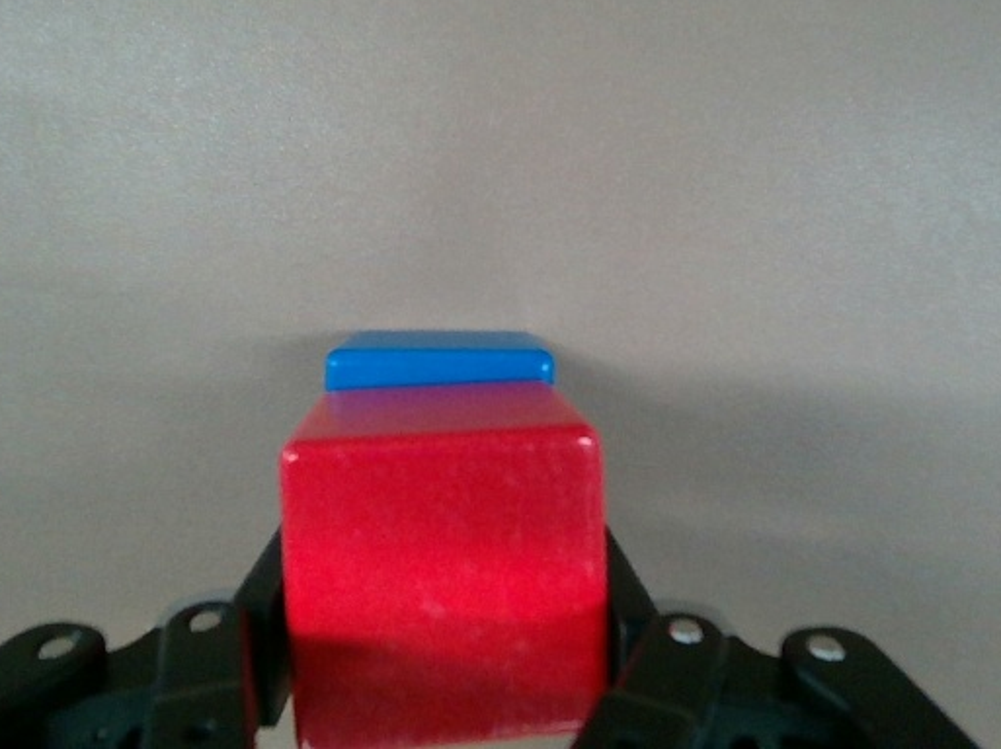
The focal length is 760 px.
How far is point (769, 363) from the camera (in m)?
0.218
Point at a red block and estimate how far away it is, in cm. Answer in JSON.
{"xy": [447, 519], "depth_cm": 11.9}
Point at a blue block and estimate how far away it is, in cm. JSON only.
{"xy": [377, 357], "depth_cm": 16.4}
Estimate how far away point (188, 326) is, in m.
0.207
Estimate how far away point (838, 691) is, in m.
0.098
